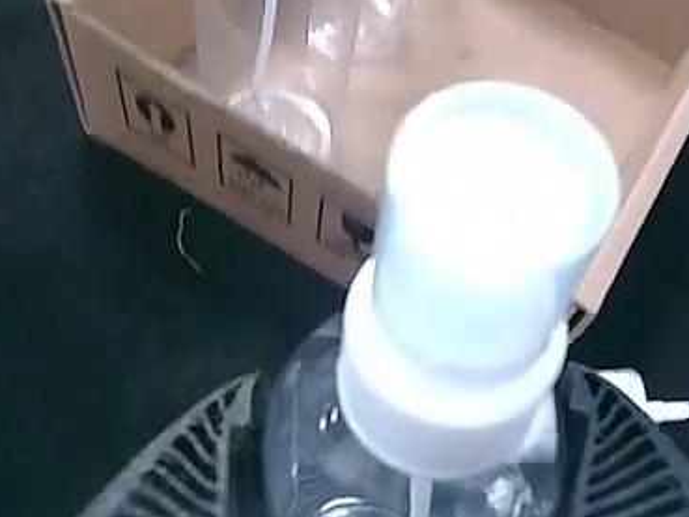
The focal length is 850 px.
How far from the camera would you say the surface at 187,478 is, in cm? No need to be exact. About 10 cm.
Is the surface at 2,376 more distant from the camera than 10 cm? Yep.
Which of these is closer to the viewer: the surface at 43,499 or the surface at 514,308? The surface at 514,308.
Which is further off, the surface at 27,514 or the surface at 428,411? The surface at 27,514.
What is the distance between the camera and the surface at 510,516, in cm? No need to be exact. About 11 cm.
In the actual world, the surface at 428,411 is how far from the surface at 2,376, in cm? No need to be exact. About 16 cm.
